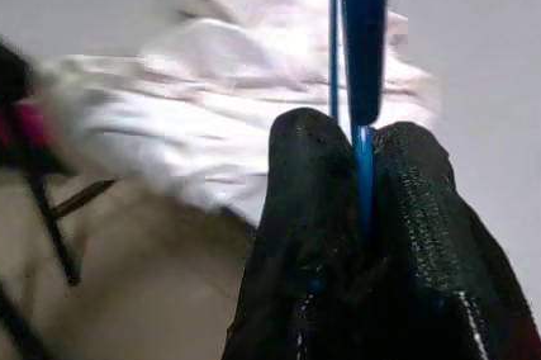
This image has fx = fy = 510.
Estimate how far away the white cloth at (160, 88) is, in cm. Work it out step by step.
Physical size ~ 19.6 cm
Edge pixels: (41, 96), (328, 78)
Size in the image = sqrt((328 - 41)**2 + (96 - 78)**2) = 288 px
Distance = focal length * physical size / size in the image = 510 * 19.6 / 288 = 34.7 cm
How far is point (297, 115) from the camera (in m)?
0.088
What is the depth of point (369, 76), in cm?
7.2
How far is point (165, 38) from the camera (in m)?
0.366
